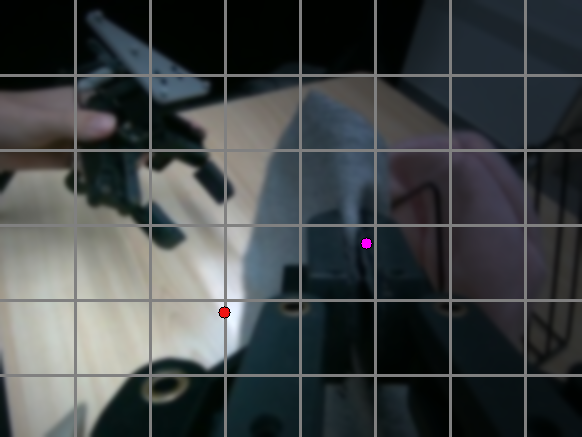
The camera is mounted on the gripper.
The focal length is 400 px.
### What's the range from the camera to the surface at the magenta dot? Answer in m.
0.094

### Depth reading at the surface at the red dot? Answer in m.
0.357

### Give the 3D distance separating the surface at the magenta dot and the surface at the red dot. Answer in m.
0.285

